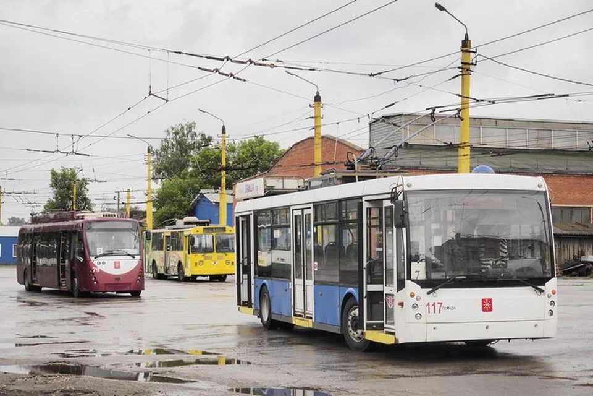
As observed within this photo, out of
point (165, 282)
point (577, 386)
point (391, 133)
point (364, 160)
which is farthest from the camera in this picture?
point (165, 282)

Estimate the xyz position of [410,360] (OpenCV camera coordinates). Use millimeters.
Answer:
(1641, 2335, 15172)

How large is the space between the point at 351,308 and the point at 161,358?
3.07 meters

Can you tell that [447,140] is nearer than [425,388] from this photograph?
No

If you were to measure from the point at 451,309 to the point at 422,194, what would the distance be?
1.69 metres

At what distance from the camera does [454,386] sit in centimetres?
1214

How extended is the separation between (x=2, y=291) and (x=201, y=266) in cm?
1146

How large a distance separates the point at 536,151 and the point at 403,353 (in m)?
48.4

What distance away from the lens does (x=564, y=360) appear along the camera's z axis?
14703 mm

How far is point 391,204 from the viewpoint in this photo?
1538cm

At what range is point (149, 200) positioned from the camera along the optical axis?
208 feet

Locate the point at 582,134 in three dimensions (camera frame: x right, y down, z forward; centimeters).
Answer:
(1844, -409, 6800)

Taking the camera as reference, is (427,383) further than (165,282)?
No

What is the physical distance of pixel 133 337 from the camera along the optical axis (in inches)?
767

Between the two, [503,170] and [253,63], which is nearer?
[253,63]

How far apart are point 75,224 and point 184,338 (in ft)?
57.1

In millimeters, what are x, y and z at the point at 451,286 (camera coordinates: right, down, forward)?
(2161, 1224, 14656)

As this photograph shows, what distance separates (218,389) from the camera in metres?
12.1

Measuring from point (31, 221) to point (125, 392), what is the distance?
105 feet

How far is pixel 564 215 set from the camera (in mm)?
61000

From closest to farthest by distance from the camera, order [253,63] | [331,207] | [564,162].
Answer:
[331,207] → [253,63] → [564,162]

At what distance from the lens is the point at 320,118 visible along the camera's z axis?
3584 cm

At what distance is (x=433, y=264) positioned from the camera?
14.7 meters
